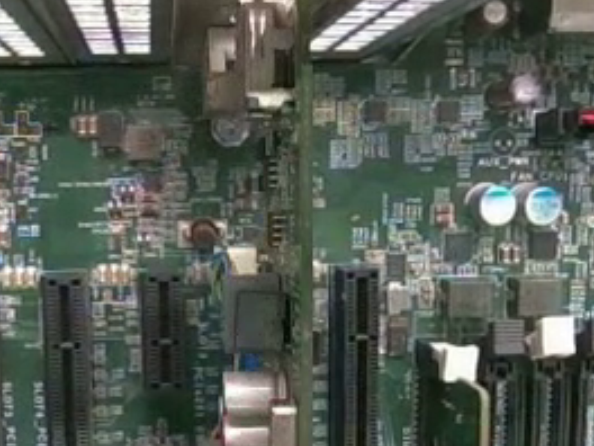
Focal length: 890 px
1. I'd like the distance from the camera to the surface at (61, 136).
Estimated at 7.2 inches.
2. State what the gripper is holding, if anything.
The gripper isn't visibly holding anything.
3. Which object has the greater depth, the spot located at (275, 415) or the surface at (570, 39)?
The surface at (570, 39) lies farther out.
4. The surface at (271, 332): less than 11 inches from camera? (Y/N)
Y
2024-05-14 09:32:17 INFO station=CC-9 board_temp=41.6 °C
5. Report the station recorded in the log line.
The station recorded is CC-9.
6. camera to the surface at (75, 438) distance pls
It's about 7.3 inches away.
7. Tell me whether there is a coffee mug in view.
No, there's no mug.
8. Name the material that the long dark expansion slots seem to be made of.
Mostly plastic
